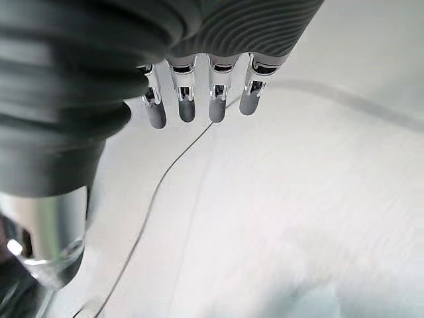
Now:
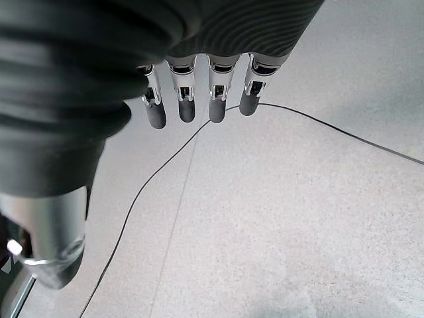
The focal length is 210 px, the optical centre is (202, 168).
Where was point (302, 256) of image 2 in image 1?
[323, 247]
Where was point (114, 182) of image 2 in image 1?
[137, 173]
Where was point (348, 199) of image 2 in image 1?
[374, 191]
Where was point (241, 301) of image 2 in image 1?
[259, 289]
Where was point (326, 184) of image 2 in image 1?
[351, 175]
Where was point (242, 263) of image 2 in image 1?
[261, 253]
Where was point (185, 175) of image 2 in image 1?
[203, 166]
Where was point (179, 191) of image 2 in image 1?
[198, 182]
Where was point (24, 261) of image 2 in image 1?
on the gripper
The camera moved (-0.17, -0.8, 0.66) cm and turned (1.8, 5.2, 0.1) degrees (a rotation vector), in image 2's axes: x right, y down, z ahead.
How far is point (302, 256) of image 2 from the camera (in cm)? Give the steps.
Match in image 1: (323, 247)
Lens distortion: small
Corrected for the turn = (323, 247) rotated by (-1.8, -5.2, -0.1) degrees = (300, 251)
Disparity in y = 251 - 256 = -5 px, too small to triangulate
Depth: about 48.8 cm
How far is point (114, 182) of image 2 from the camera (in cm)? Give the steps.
Match in image 1: (137, 173)
Lens distortion: small
Corrected for the turn = (137, 173) rotated by (-1.8, -5.2, -0.1) degrees = (115, 180)
Disparity in y = 180 - 182 = -2 px, too small to triangulate
Depth: about 88.8 cm
